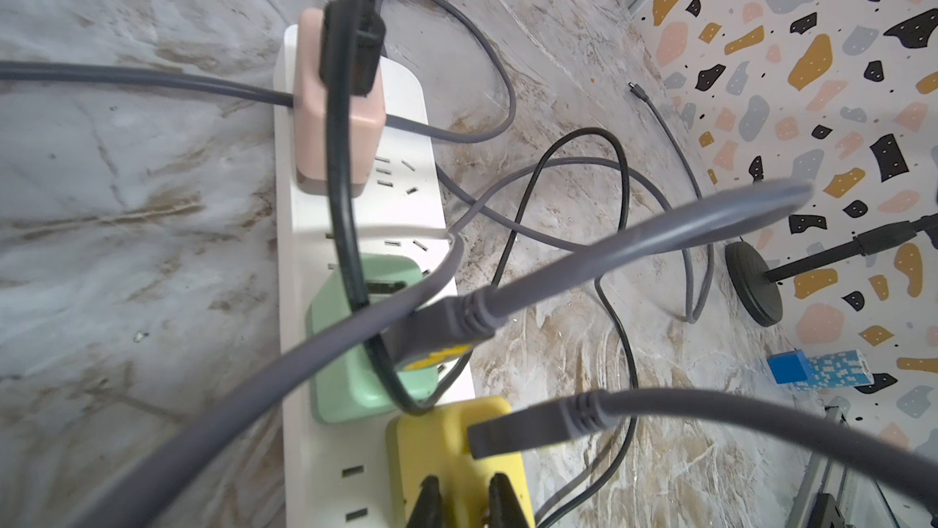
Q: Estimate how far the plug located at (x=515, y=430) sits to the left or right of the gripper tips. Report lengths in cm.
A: 1.2 centimeters right.
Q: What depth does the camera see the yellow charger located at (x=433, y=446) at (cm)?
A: Roughly 10.1 centimeters.
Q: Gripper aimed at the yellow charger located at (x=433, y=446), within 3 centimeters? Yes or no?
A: Yes.
